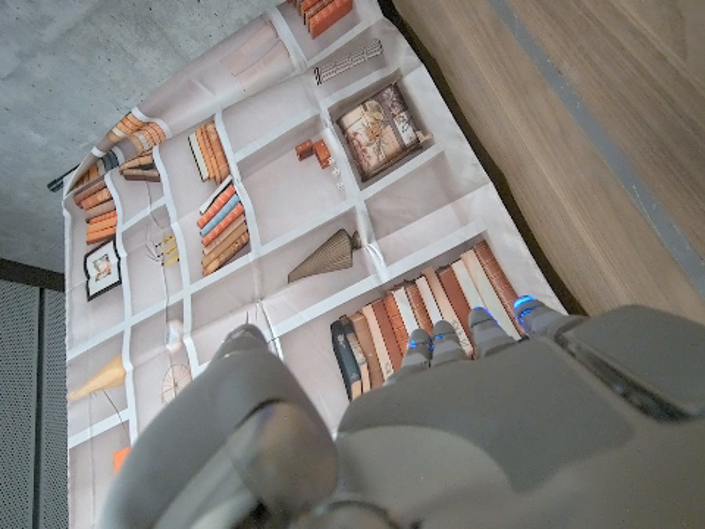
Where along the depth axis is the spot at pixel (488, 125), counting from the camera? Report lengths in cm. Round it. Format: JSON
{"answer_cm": 44}

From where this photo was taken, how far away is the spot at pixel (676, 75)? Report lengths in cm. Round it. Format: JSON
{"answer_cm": 16}

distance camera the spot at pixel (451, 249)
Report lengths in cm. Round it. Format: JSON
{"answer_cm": 46}

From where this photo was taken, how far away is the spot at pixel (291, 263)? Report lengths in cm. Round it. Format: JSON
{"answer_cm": 56}

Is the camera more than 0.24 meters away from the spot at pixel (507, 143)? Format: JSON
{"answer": true}

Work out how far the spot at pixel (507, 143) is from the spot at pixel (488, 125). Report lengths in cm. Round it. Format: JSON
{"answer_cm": 6}

